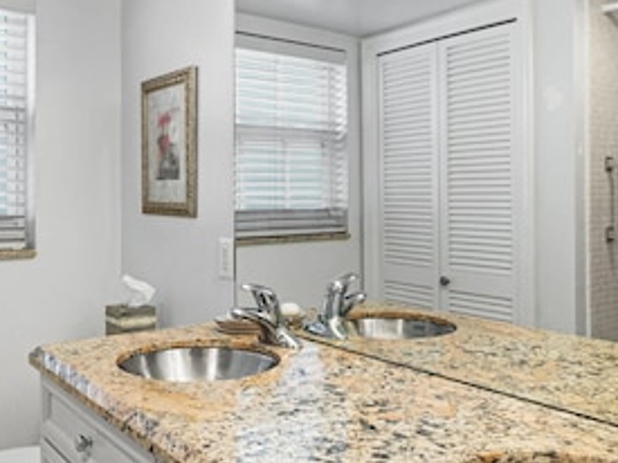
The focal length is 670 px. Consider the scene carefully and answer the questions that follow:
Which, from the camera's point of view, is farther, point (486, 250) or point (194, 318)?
point (194, 318)

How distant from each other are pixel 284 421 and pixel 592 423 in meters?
0.52

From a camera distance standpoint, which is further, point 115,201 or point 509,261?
point 115,201

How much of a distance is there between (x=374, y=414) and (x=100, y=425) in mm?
587

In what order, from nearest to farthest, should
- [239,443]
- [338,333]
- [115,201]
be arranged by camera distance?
[239,443]
[338,333]
[115,201]

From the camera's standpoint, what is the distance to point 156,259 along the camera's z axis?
8.45 feet

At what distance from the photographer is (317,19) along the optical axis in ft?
6.08

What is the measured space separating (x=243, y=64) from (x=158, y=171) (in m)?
0.67

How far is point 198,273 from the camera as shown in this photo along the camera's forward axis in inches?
91.9

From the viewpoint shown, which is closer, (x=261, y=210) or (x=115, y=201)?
(x=261, y=210)

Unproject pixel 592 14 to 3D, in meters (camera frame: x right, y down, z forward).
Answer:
(0.50, -0.39, 1.23)

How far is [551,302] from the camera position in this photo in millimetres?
1340

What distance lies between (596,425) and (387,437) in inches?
13.9

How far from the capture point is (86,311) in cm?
275

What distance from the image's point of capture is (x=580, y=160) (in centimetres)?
126

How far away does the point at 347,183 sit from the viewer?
1733 millimetres

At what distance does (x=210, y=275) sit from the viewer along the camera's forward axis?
7.46 feet

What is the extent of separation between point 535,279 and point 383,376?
39 cm

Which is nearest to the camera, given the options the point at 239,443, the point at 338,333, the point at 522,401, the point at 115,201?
the point at 239,443

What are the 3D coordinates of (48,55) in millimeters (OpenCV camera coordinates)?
(-1056, -713, 2611)

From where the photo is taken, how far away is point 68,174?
8.79 feet

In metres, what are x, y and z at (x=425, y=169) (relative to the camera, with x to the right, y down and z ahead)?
(0.26, -0.14, 1.55)

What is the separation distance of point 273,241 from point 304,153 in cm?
29
